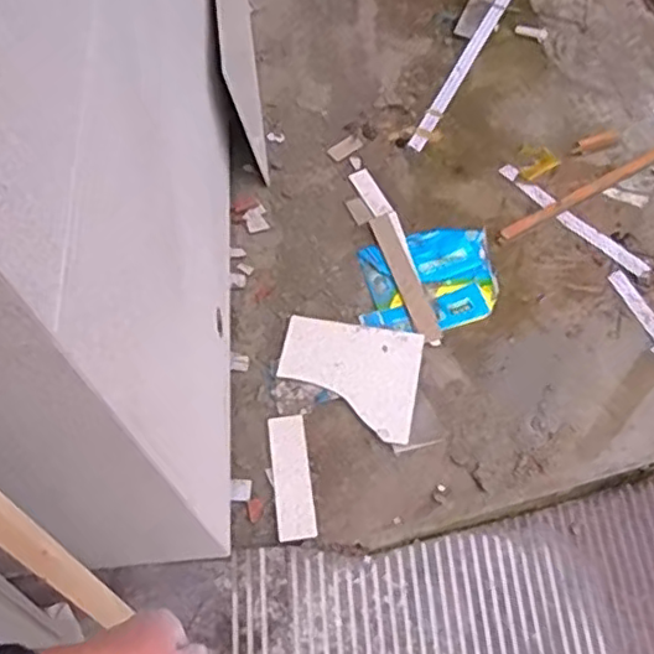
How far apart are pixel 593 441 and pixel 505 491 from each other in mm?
239

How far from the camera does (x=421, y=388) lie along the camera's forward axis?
165.3 centimetres

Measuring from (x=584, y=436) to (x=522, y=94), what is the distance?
43.82 inches

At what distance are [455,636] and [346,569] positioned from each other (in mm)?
264

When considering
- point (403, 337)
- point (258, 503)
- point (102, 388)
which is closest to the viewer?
point (102, 388)

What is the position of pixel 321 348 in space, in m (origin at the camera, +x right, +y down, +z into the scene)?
(-0.013, 0.056, 1.699)

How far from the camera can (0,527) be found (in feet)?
2.287

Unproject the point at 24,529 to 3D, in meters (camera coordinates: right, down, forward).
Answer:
(-0.319, 0.214, 0.719)

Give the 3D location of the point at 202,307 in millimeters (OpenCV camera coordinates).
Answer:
(-248, -35, 1403)

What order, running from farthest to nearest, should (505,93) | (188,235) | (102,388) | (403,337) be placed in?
(505,93) → (403,337) → (188,235) → (102,388)

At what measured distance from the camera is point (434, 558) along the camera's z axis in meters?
1.452

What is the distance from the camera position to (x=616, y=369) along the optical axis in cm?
163.4

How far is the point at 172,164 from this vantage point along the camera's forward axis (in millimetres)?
1264

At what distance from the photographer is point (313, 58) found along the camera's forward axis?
2244mm

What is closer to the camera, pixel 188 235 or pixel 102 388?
pixel 102 388

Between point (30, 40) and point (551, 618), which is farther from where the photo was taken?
point (551, 618)

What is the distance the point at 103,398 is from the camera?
2.577 ft

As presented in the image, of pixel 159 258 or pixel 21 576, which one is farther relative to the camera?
pixel 21 576

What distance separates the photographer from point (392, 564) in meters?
1.425

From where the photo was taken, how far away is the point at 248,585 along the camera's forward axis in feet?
4.511

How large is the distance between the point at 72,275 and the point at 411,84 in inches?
65.83

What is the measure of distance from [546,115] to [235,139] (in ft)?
2.969

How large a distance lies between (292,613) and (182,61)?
1081mm
